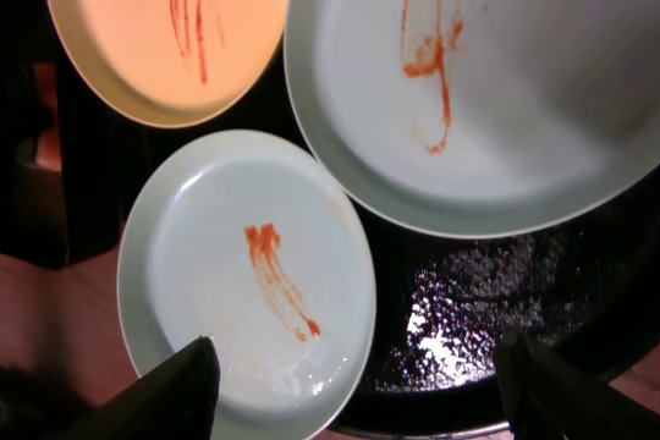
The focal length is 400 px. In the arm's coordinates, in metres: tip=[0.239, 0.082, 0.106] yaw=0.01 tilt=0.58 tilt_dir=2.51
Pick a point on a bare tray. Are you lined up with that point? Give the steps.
Bare tray: at (498, 331)
Spot straight below the gripper: (455, 270)
Gap right in the picture ≈ 0.022 m
Gap up in the picture ≈ -0.028 m
Picture right, in the arm's axes = (cos(yaw), sin(yaw)) = (cos(0.01), sin(0.01)) = (1.000, 0.010)
Picture up, in the arm's axes = (-sin(yaw), cos(yaw)) = (-0.010, 1.000)
Move = gap right × picture right + gap up × picture up = 0.022 × (1.000, 0.010) + (-0.028) × (-0.010, 1.000) = (0.022, -0.028) m
Goal = tip + move = (0.239, 0.082) + (0.022, -0.028) = (0.261, 0.054) m
Distance to move = √(0.022² + (-0.028)²) = 0.036 m
Lined up (within 0.02 m)? 0.036 ≥ 0.02, so no
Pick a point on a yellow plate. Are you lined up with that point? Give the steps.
Yellow plate: at (169, 55)
Spot straight below the gripper: (455, 270)
Gap right in the picture ≈ -0.186 m
Gap up in the picture ≈ 0.125 m
Picture right, in the arm's axes = (cos(yaw), sin(yaw)) = (cos(0.01), sin(0.01)) = (1.000, 0.010)
Picture up, in the arm's axes = (-sin(yaw), cos(yaw)) = (-0.010, 1.000)
Move = gap right × picture right + gap up × picture up = -0.186 × (1.000, 0.010) + 0.125 × (-0.010, 1.000) = (-0.187, 0.123) m
Goal = tip + move = (0.239, 0.082) + (-0.187, 0.123) = (0.052, 0.205) m
Distance to move = √((-0.187)² + 0.123²) = 0.224 m
Lined up (within 0.02 m)? 0.224 ≥ 0.02, so no
